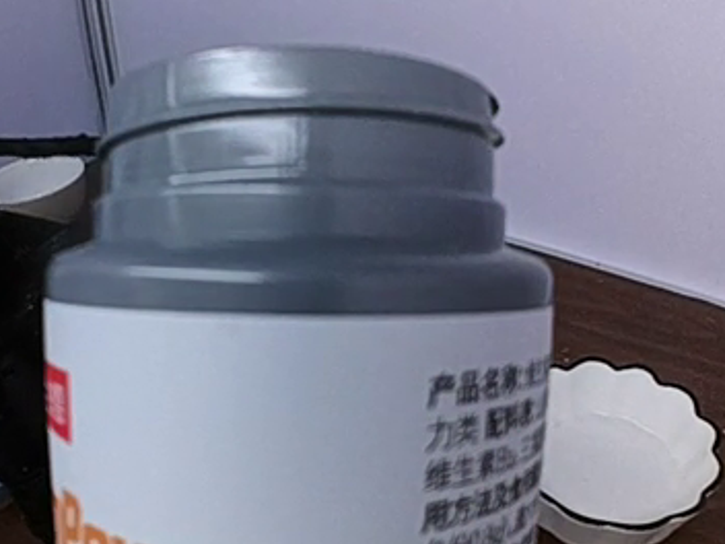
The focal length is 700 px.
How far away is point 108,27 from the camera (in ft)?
2.839

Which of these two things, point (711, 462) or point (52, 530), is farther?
point (711, 462)

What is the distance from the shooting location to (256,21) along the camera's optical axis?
2.427 ft

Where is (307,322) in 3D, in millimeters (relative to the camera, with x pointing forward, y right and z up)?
(52, -4, -4)

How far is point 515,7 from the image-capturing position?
588 mm

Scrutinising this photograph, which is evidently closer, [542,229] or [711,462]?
[711,462]

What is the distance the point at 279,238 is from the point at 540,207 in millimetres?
637

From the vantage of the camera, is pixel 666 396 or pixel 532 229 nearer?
pixel 666 396

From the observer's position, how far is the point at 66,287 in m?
0.058

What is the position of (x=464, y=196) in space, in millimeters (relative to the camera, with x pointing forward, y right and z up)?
(63, 9, 7)

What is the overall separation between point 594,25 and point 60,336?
0.593 m

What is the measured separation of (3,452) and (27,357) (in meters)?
0.040

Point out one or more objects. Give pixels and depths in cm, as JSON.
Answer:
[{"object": "white bottle", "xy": [295, 472], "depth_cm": 5.2}]

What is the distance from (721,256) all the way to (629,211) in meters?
0.097

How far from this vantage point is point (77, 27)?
2.807 ft

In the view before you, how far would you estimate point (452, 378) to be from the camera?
56 millimetres

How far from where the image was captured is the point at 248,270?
52 millimetres

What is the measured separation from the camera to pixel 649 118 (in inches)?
22.43
